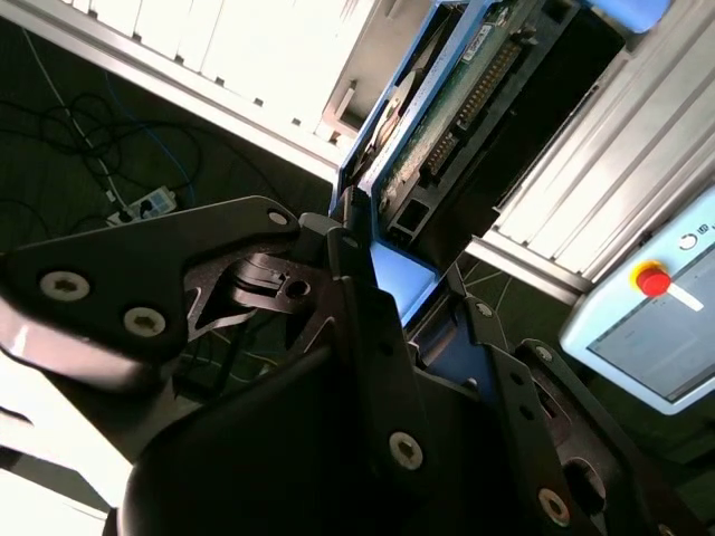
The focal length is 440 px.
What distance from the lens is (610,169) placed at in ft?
1.471

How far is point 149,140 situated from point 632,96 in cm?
124.7

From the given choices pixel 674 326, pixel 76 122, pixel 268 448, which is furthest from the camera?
pixel 76 122

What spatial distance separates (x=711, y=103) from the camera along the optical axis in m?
0.415

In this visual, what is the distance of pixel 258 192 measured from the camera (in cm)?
135.7

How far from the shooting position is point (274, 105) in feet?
1.391

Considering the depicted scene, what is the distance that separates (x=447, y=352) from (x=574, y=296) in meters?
0.468

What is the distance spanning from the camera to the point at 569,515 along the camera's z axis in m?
0.071

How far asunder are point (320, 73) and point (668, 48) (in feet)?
1.035

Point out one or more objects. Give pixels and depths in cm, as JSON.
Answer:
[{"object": "disk", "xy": [454, 106], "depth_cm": 12.2}, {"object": "teach pendant", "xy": [659, 324], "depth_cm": 49.8}]

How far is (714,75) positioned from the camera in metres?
0.404

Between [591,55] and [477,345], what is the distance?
7.5 centimetres

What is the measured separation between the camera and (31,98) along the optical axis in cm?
123.2

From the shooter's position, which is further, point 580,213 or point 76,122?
point 76,122

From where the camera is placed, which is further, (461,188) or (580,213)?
(580,213)

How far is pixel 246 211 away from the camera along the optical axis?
0.344 ft

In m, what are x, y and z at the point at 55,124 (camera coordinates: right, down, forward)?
(-0.870, -0.409, 1.264)

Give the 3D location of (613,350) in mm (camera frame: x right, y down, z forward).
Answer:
(305, 100, 519)
